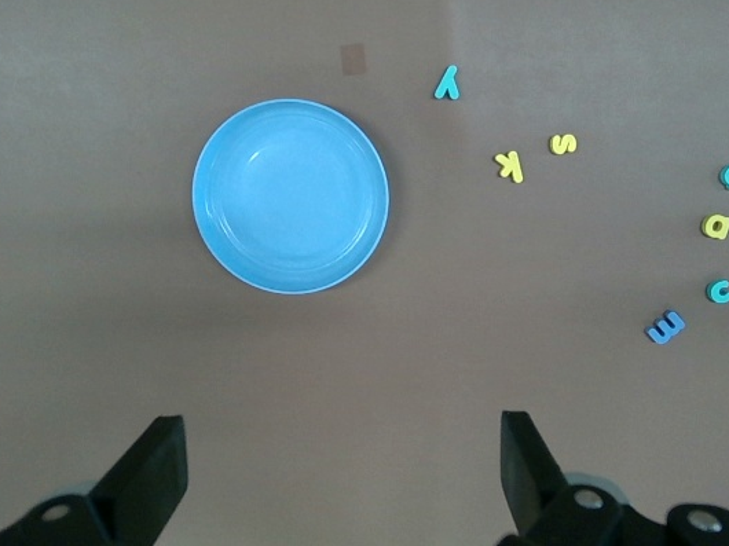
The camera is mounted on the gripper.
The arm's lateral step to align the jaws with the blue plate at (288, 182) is 8.5 cm left.
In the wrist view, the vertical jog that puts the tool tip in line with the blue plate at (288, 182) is 6.9 cm up.
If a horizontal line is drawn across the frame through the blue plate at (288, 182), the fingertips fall below it.
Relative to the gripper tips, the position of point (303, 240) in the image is higher.
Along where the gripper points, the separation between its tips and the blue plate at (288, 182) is 39.4 cm.
